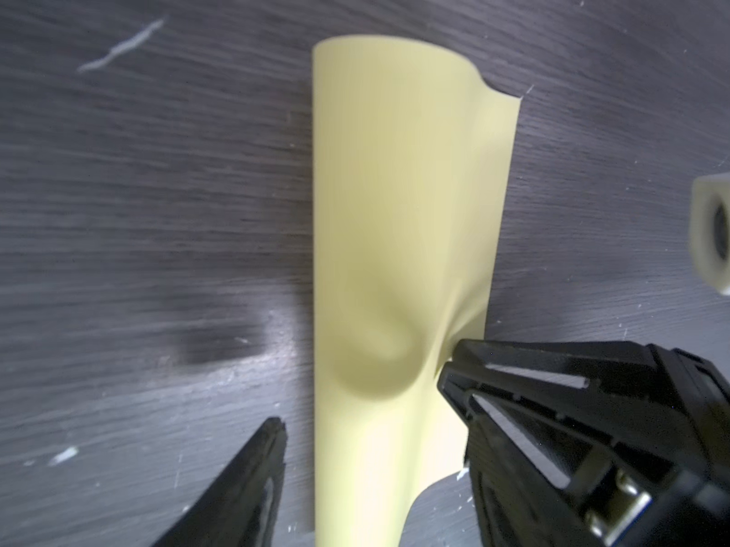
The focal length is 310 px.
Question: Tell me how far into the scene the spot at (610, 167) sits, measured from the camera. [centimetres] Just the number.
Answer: 16.3

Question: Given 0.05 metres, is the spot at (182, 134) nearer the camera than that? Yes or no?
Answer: no

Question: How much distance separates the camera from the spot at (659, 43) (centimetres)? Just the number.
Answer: 14.9

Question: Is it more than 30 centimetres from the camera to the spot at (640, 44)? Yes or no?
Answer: no

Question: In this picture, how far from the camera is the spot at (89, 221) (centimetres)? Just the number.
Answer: 8.5

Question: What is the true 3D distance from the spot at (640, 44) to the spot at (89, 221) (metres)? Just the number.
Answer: 0.239

